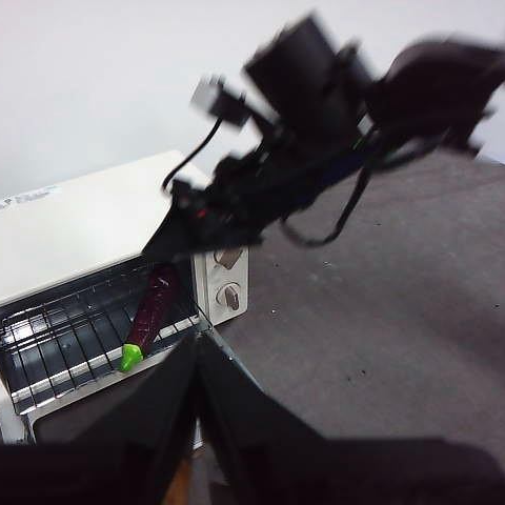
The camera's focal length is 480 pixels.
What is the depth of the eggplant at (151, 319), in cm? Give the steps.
Physical span ≈ 3.4 cm
Opposite edges: (135, 313), (161, 323)
Span in pixels = sqrt((161 - 135)^2 + (323 - 313)^2) = 28 px
Distance from the camera = focal length * physical span / span in pixels = 480 * 3.4 / 28 = 58.3 cm
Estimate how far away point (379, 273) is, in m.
0.778
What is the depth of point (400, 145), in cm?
33.9
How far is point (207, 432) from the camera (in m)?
0.106
